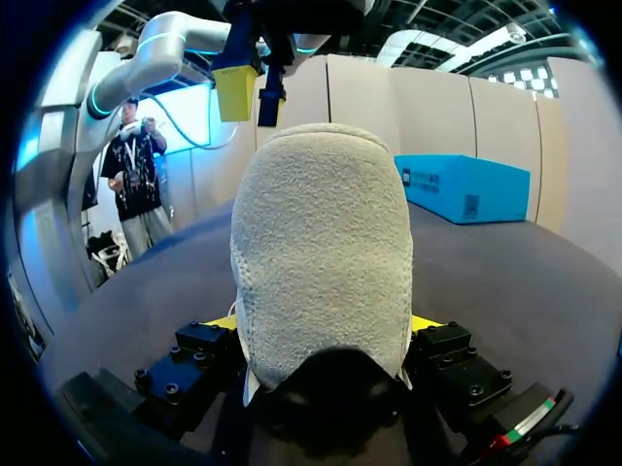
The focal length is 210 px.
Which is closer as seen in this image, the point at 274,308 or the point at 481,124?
the point at 274,308

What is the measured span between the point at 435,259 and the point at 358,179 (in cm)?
21.8

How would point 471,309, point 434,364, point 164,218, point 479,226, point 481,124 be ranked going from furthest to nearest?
point 481,124, point 164,218, point 479,226, point 471,309, point 434,364

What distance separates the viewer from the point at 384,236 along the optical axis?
0.063 m

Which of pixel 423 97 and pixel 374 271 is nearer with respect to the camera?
pixel 374 271

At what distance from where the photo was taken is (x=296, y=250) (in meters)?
0.061

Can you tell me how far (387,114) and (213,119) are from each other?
1.579 meters

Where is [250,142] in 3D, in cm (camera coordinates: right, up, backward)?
(-68.7, 89.3, -165.1)

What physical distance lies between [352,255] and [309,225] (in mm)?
16

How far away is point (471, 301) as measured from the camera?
148 mm

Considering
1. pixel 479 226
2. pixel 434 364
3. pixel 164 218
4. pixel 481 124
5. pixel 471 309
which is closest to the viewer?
pixel 434 364

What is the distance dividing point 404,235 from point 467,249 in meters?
0.260

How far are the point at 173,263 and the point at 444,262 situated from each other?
1.255ft

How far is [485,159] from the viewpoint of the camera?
30.6 cm

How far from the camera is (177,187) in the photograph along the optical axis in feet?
5.270

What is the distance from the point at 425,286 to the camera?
0.182 m

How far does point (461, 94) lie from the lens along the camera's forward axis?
48.77 inches

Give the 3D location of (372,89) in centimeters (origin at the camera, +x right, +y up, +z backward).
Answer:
(41.3, 128.4, -138.4)

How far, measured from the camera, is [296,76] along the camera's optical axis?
1337 mm

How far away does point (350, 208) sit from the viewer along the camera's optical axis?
2.45 inches

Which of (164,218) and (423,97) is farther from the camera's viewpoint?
(423,97)

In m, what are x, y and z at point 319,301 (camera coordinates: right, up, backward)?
(-0.002, -0.019, -0.059)
